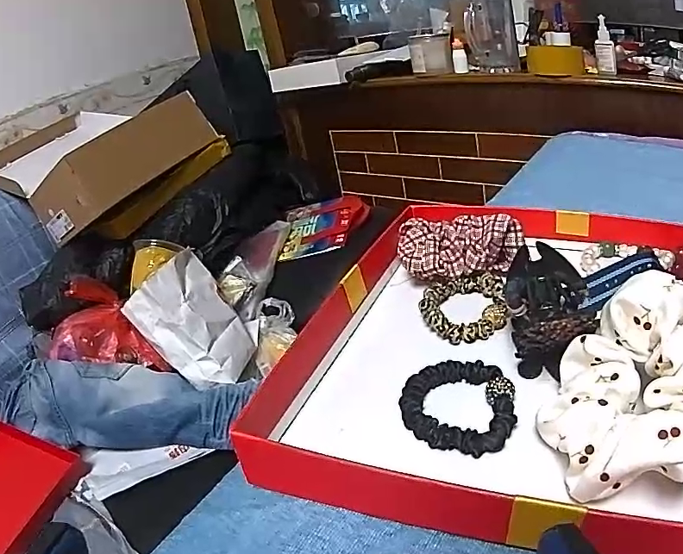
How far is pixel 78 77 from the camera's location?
4.234ft

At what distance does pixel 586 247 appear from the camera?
346mm

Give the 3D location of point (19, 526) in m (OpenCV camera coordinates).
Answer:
(-0.454, 0.332, 0.581)

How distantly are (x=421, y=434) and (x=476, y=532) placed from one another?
0.06 meters

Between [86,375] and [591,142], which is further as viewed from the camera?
[86,375]

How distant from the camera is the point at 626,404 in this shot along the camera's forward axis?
178mm

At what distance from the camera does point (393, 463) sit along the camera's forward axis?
21.0cm

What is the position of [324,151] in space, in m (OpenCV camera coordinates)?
(-0.039, -0.312, 1.283)

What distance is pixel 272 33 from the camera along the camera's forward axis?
122.0 cm

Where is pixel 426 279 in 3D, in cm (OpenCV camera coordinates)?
(5.4, 0.1, 33.7)

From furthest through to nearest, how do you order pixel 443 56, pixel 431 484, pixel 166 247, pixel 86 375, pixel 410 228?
pixel 443 56, pixel 166 247, pixel 86 375, pixel 410 228, pixel 431 484

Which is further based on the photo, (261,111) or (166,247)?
(261,111)

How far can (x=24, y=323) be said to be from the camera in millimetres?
938

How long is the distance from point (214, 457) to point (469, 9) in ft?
2.94

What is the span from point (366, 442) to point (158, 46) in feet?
5.23

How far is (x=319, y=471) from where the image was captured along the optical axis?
190 millimetres

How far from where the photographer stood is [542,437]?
19.7 centimetres

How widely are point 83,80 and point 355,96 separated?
78.0cm

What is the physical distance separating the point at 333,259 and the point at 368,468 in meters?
0.87

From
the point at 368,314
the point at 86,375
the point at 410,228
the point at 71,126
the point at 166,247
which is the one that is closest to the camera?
the point at 368,314

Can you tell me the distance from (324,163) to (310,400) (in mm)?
1101

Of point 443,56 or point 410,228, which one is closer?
point 410,228

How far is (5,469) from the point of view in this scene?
68.2 cm
